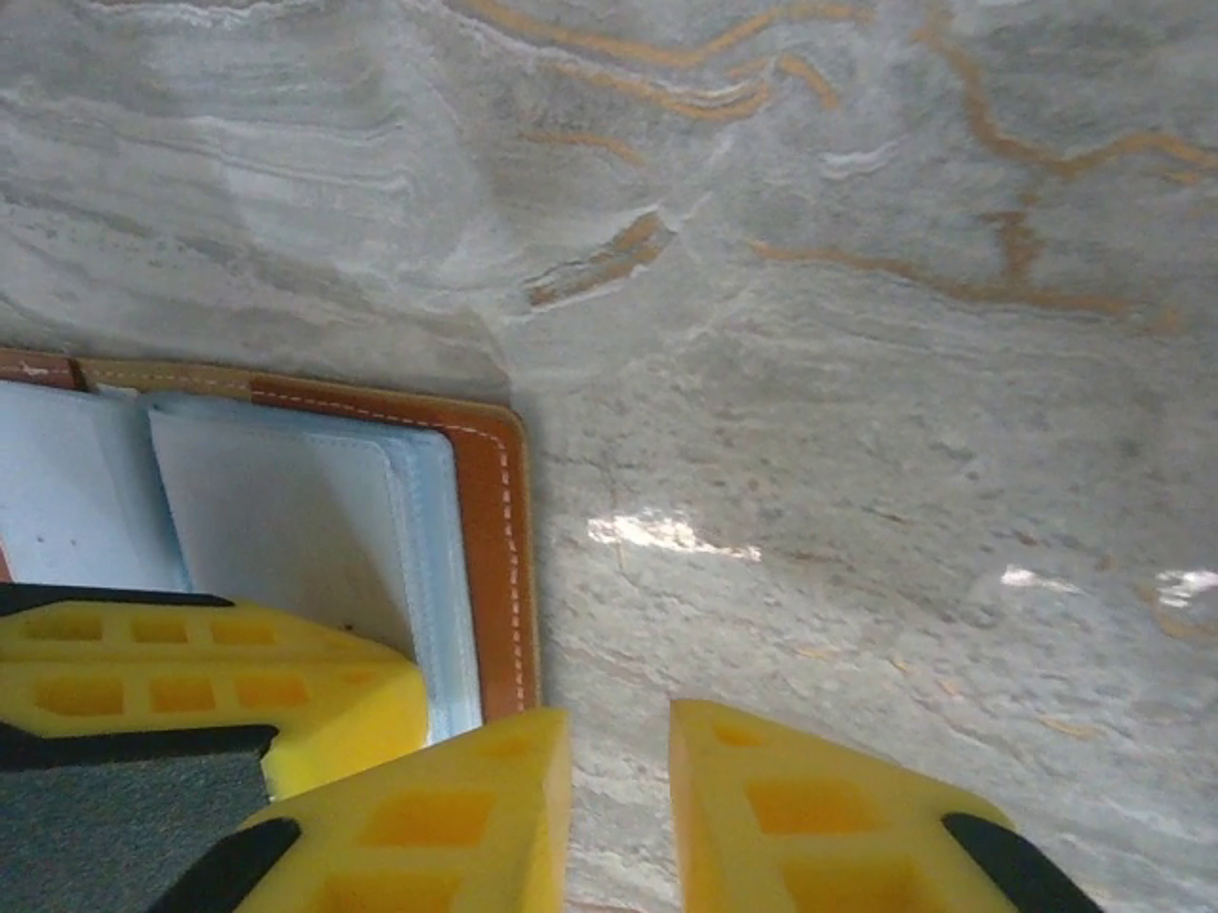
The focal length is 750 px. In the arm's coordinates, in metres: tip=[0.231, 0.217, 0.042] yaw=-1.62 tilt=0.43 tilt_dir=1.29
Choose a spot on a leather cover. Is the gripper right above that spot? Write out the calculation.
Leather cover: pixel (484, 432)
Going straight down, the gripper lands at: (696, 616)
Offset right in the image ≈ -0.033 m
Offset up in the image ≈ 0.029 m
Image right, in the arm's axes = (cos(yaw), sin(yaw)) = (cos(-1.62), sin(-1.62)) = (-0.049, -0.999)
Image up, in the arm's axes = (-sin(yaw), cos(yaw)) = (0.999, -0.049)
Move = offset right × image right + offset up × image up = -0.033 × (-0.049, -0.999) + 0.029 × (0.999, -0.049) = (0.031, 0.032) m
Target = tip + move = (0.231, 0.217) + (0.031, 0.032) = (0.262, 0.249) m
Distance to move = √(0.031² + 0.032²) = 0.045 m
Lined up (within 0.02 m)? 0.045 ≥ 0.02, so no
